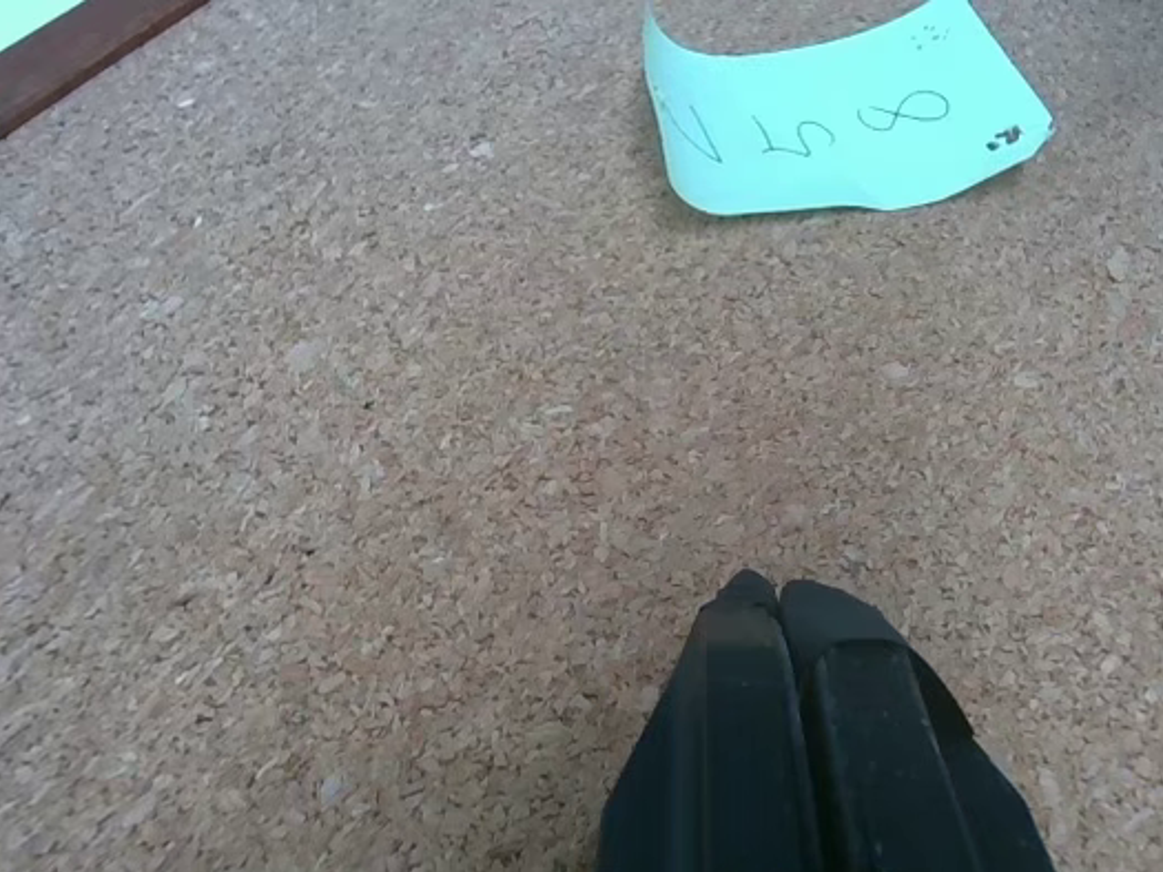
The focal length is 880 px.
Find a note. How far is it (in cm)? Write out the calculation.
Position in the image: (838, 111)
Edge pixels: (653, 111), (1043, 105)
Apparent size = √((1043 − 653)² + (111 − 105)²) = 390 px
Actual size ≈ 7.2 cm
Distance = focal length × actual size / apparent size = 880 × 7.2 / 390 = 16.2 cm
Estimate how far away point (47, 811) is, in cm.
9.2
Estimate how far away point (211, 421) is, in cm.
12.0
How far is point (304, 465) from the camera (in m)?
0.117
